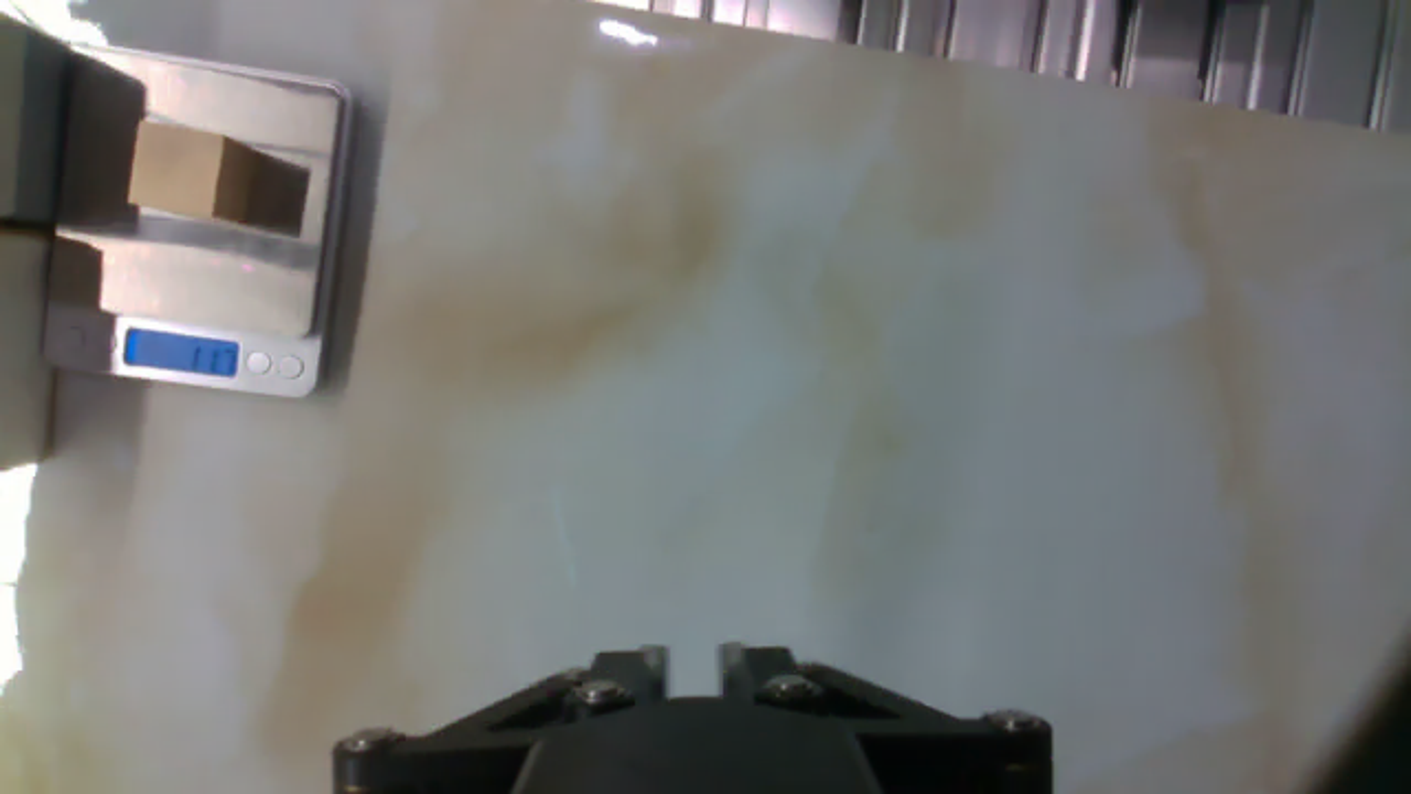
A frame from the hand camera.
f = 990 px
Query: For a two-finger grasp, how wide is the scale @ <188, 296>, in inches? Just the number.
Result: 4.1
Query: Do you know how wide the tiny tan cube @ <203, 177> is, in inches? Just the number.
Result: 1.1
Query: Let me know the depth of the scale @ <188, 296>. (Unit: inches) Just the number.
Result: 15.4
